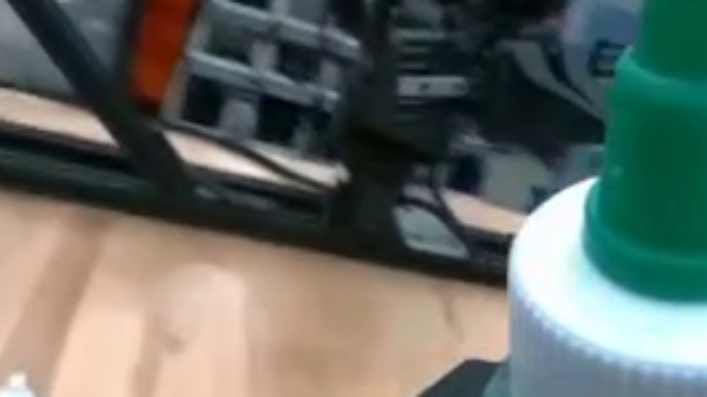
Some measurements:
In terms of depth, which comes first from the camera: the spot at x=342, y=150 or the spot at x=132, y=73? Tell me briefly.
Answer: The spot at x=342, y=150 is nearer the lens.
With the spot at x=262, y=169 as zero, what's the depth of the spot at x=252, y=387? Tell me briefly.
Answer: Roughly -28.0 cm.
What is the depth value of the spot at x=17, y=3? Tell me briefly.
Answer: Looks like 59.2 cm.
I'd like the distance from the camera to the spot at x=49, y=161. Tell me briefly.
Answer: It's about 65.9 cm away.
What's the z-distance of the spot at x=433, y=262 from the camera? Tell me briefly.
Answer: Approximately 69.3 cm.
